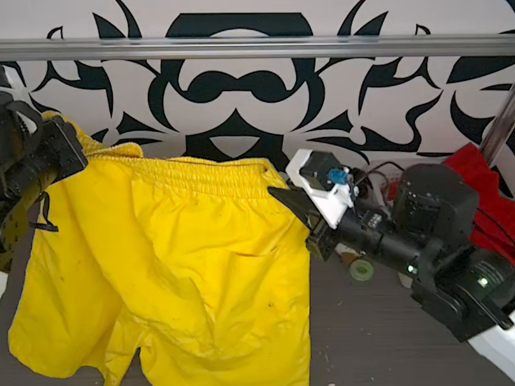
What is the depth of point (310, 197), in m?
0.514
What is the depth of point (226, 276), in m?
0.668
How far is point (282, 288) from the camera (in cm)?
68.2
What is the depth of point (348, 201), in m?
0.550
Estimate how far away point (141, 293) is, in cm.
74.6
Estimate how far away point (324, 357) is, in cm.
96.5
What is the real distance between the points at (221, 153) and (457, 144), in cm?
57.2
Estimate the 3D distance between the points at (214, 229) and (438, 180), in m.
0.303
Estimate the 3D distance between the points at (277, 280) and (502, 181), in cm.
75.8
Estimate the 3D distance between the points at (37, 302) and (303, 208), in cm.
47.8
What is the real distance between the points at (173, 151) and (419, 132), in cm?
59.0
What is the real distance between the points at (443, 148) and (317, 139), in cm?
31.4
